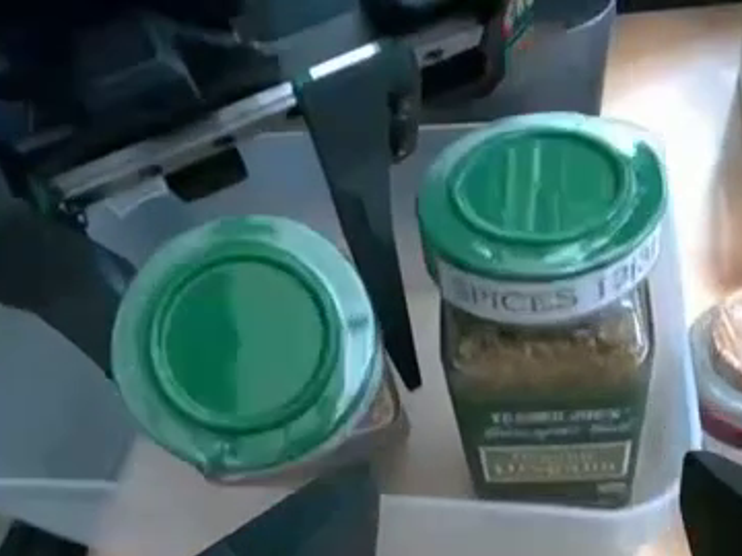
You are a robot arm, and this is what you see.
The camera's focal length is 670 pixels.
If I want the fingers aimed exactly at the green-lidded spice jar at column 543, row 196, how do I shift them without going forward?
[A] right 2 mm / down 44 mm [B] right 2 mm / up 44 mm

B

how far till the fingertips are even with the green-lidded spice jar at column 543, row 196

22 mm.

